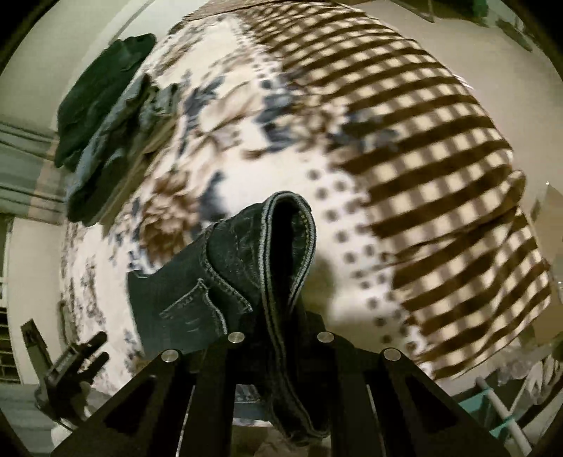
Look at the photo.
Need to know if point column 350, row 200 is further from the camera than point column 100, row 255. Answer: No
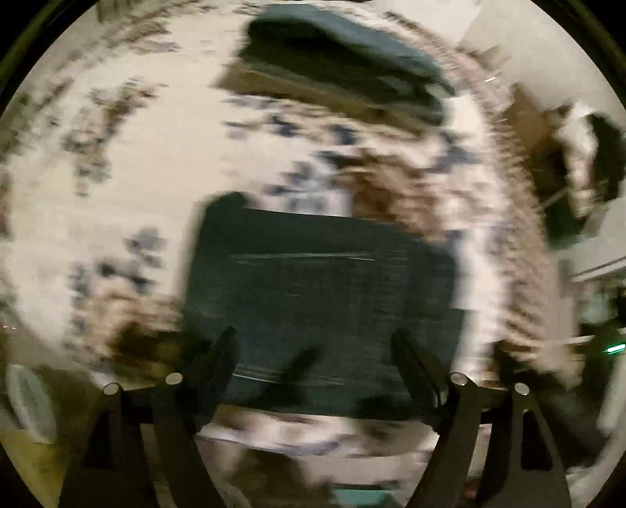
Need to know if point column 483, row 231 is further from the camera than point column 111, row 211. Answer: Yes
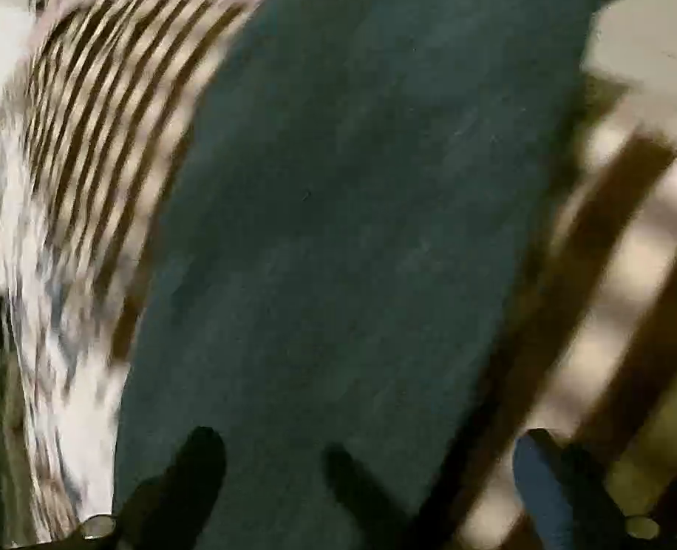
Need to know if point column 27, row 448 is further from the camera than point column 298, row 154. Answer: Yes
